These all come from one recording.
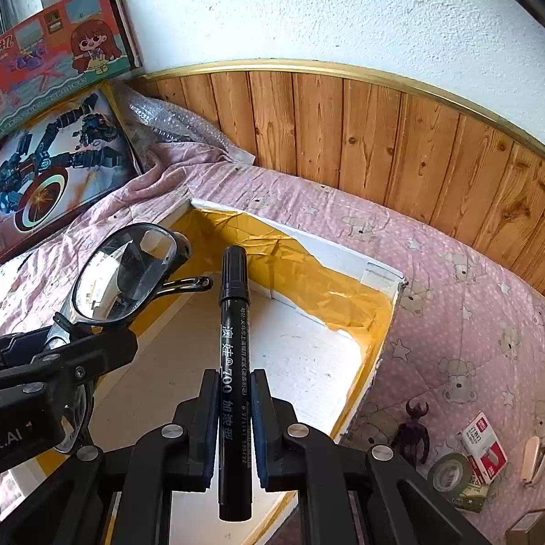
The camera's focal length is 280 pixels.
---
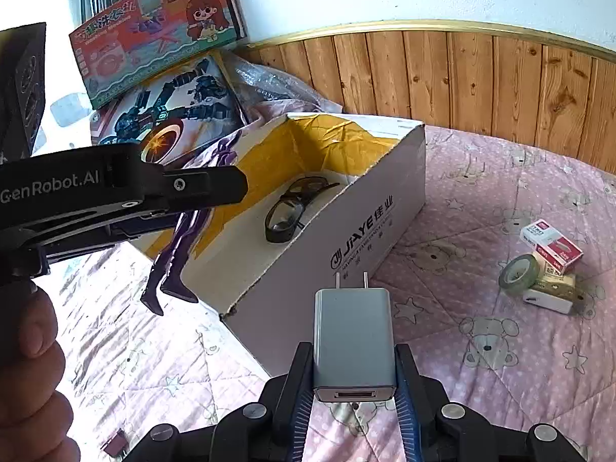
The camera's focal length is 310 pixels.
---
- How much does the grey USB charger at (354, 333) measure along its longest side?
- 0.045m.
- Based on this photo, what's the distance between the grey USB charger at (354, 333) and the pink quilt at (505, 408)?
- 0.187m.
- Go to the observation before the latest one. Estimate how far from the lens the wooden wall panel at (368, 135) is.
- 0.340m.
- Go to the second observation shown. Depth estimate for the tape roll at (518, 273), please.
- 0.285m.
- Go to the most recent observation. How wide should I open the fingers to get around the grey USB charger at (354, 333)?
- 0.030m.
